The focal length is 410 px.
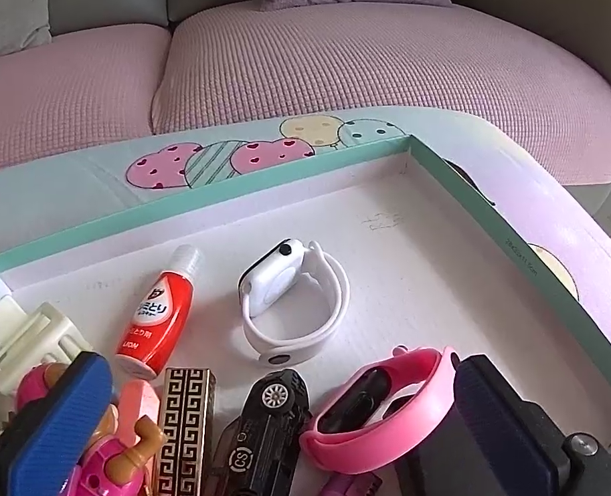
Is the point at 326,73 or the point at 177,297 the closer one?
the point at 177,297

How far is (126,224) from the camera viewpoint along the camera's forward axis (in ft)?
0.731

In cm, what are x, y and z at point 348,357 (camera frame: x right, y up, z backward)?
(2.1, -5.1, -18.9)

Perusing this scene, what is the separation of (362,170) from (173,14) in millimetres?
759

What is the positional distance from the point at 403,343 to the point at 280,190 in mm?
119

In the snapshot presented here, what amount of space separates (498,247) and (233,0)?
78.6cm

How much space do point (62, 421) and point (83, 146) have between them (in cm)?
37.9

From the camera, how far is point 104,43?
0.592 metres

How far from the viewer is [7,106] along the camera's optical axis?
413 millimetres

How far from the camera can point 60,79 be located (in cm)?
46.6

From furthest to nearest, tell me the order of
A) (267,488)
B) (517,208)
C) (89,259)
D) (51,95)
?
(51,95) > (517,208) > (89,259) > (267,488)

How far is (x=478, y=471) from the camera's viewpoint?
0.411 ft

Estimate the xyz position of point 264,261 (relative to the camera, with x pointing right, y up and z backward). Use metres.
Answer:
(-0.019, -0.006, -0.186)

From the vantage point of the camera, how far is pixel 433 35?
557 millimetres

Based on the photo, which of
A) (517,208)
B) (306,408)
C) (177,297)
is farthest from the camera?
(517,208)

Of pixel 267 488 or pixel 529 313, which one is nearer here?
pixel 267 488

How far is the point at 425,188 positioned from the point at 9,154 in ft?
1.349

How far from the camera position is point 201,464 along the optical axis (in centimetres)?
14.0

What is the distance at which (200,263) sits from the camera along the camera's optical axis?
8.96 inches

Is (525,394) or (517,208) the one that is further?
(517,208)

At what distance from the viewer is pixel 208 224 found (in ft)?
0.802

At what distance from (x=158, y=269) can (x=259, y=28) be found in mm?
477

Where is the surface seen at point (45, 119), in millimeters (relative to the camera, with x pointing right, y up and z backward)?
(-297, 147, -389)
